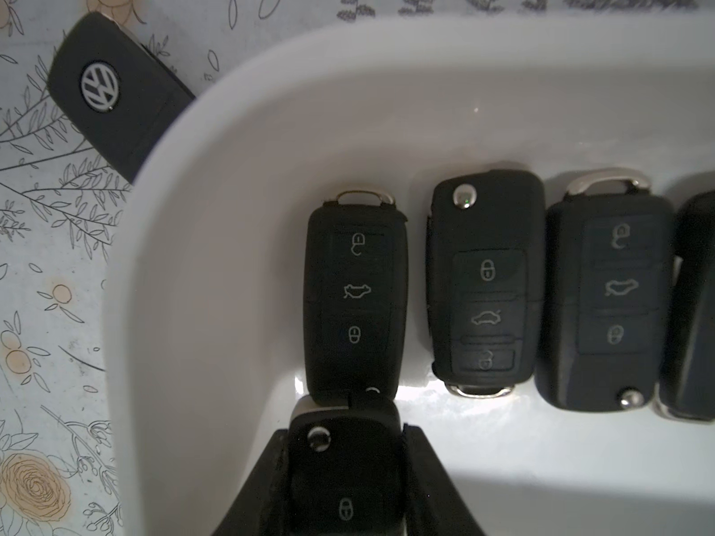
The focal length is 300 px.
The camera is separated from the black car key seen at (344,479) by 0.075 meters.
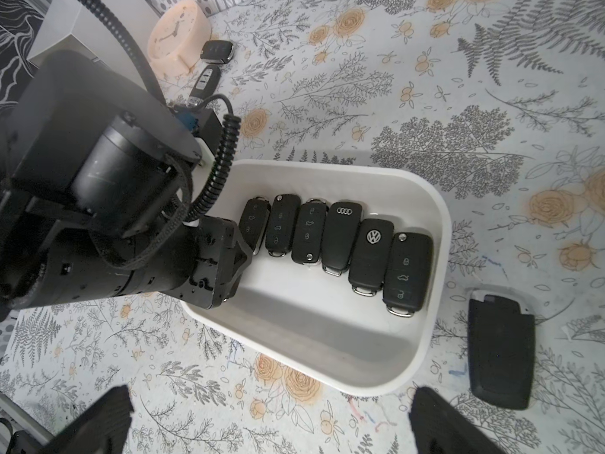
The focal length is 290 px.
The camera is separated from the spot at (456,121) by 0.309 meters.
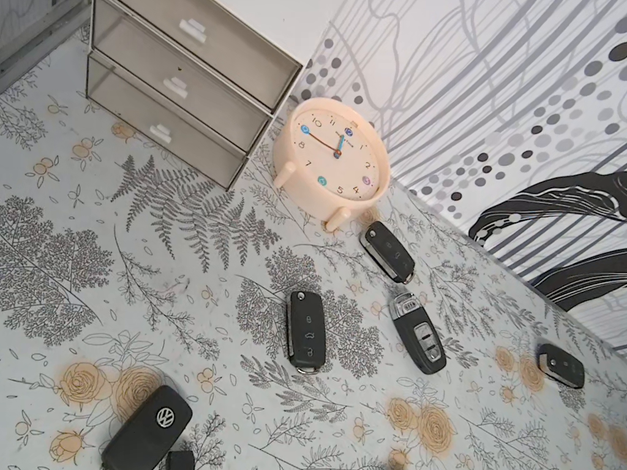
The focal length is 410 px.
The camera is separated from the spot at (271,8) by 0.301 meters.
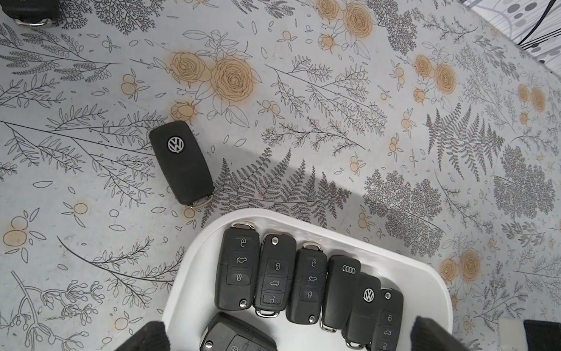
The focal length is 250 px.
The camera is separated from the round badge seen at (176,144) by 0.213 meters.
